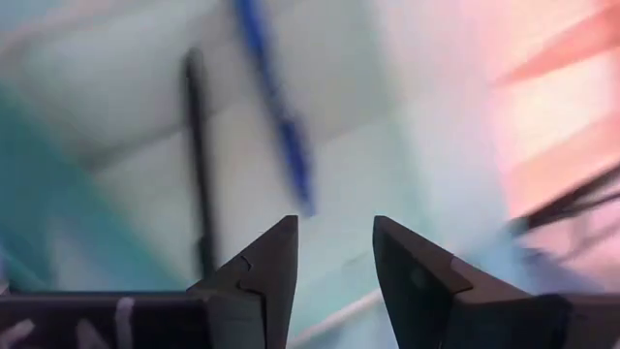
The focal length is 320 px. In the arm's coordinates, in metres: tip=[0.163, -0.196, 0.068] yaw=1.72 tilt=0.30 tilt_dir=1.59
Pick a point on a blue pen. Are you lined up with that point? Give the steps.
Blue pen: at (287, 125)
Going straight down, the gripper lands at: (287, 158)
Error right in the picture ~ 0.001 m
Error up in the picture ~ 0.019 m
Picture right, in the arm's axes = (cos(yaw), sin(yaw)) = (cos(1.72), sin(1.72)) = (-0.149, 0.989)
Picture up, in the arm's axes = (-sin(yaw), cos(yaw)) = (-0.989, -0.149)
Move = error right * picture right + error up * picture up = 0.001 * (-0.149, 0.989) + 0.019 * (-0.989, -0.149) = (-0.019, -0.002) m
New position = tip + move = (0.163, -0.196) + (-0.019, -0.002) = (0.144, -0.198) m
Length of the move = sqrt((-0.019)**2 + (-0.002)**2) = 0.019 m
Lined up (within 0.02 m)? 0.019 < 0.02, so yes
